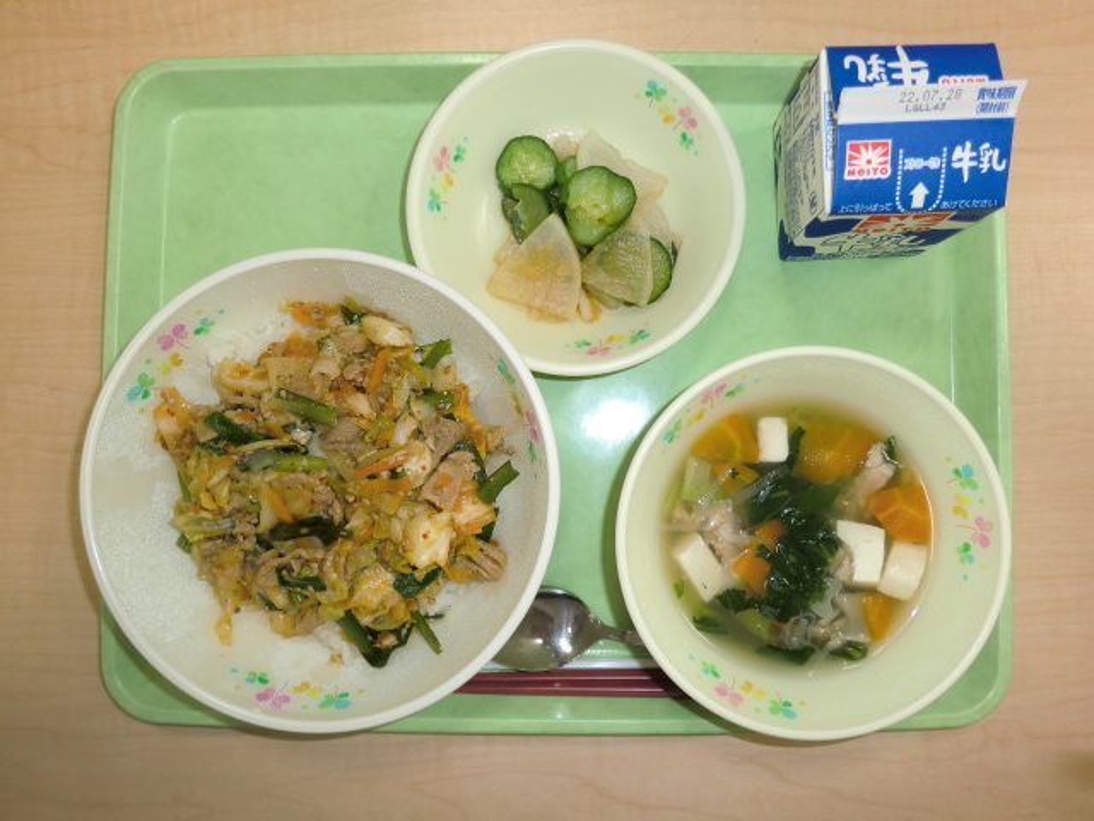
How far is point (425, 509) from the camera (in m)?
0.267
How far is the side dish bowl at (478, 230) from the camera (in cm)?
31.2
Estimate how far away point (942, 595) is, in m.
0.271
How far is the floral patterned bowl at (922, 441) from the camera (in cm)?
30.0
